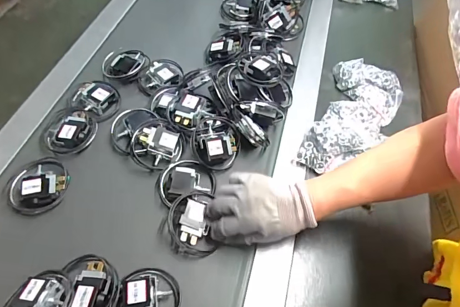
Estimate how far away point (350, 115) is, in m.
0.56
